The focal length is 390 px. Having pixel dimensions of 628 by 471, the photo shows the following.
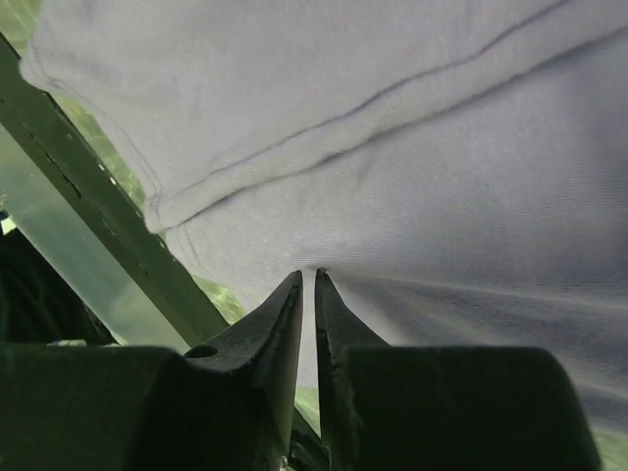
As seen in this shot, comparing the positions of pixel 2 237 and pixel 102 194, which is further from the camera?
pixel 2 237

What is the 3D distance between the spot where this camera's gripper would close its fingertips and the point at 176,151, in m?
0.089

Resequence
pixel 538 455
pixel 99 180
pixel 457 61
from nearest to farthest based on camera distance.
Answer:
pixel 538 455, pixel 457 61, pixel 99 180

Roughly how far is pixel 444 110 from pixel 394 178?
26 mm

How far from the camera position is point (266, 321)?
102mm

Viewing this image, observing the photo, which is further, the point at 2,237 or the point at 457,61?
the point at 2,237

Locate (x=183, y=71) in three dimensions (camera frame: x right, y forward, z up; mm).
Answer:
(-53, 147, 62)

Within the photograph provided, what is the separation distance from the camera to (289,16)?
0.353 feet

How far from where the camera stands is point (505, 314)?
12.3 cm

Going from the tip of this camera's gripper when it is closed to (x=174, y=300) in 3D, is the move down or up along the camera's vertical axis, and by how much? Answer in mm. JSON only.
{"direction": "down", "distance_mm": 37}

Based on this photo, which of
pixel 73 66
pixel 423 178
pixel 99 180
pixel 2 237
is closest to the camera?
pixel 423 178

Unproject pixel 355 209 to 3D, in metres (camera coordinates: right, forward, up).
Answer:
(0.012, 0.132, 0.008)

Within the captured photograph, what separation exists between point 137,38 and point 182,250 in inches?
4.38

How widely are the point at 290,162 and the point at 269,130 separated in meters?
0.013

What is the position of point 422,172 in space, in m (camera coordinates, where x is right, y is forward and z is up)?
(0.029, 0.112, 0.018)

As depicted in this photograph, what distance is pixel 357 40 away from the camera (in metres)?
0.101

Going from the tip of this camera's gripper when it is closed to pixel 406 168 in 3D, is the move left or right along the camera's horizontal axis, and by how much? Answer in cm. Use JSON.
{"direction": "right", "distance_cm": 3.0}

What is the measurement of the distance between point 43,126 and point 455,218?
29.2 centimetres

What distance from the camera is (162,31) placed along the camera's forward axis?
0.141 metres

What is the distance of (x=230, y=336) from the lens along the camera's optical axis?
0.286 feet

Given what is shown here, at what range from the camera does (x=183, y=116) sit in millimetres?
161

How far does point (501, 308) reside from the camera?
12.2cm

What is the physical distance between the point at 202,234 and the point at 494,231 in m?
0.146

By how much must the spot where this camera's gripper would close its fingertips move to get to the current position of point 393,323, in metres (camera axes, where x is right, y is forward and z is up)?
(0.035, 0.009, -0.018)

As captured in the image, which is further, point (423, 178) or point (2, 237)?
point (2, 237)

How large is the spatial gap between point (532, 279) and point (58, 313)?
116.2 centimetres

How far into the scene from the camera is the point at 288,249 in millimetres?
165
